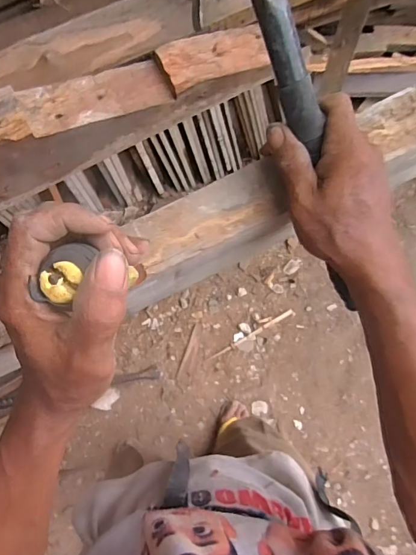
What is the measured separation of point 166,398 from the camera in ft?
4.147

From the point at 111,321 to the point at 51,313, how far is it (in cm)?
3.9

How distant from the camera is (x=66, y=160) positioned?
47.8 cm

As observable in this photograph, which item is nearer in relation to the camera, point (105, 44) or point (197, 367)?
point (105, 44)

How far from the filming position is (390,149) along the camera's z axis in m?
0.413

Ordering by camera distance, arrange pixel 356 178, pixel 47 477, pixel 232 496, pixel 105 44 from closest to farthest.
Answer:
1. pixel 47 477
2. pixel 356 178
3. pixel 232 496
4. pixel 105 44

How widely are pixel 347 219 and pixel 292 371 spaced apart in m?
1.088

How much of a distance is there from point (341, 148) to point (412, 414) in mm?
209

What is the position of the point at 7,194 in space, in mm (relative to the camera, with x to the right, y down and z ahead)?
(-233, -94, 466)

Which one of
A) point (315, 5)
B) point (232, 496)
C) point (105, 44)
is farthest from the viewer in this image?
point (315, 5)

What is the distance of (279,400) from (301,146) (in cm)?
109.9

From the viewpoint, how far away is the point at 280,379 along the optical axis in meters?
1.345

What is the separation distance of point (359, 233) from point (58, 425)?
26.3 centimetres

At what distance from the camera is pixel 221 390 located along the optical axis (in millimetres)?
1300

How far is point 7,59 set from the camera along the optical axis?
0.471 meters

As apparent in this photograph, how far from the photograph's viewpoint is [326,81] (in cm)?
75.9

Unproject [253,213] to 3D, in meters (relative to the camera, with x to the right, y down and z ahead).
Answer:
(0.037, -0.055, 0.392)

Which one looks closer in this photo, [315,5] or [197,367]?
[315,5]

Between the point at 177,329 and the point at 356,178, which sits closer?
the point at 356,178

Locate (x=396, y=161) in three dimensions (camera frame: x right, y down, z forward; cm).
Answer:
(16.7, -10.2, 42.3)

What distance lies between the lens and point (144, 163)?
121.6 cm

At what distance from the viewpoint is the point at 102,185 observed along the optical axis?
1.295 metres

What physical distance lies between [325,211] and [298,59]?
108 mm
